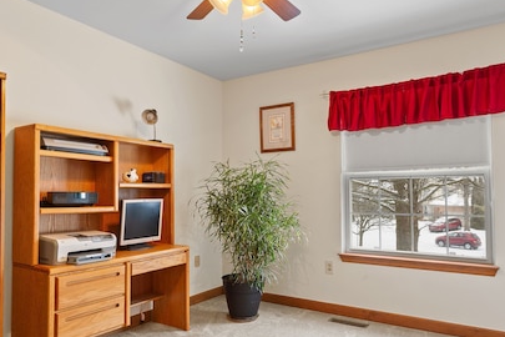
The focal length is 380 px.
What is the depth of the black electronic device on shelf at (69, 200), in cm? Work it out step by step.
Edge pixels: (43, 198), (98, 198)
True size: about 39.0 cm
Apparent size = 98 - 43 = 55 px
Distance = focal length * true size / apparent size = 380 * 39.0 / 55 = 269.5 cm
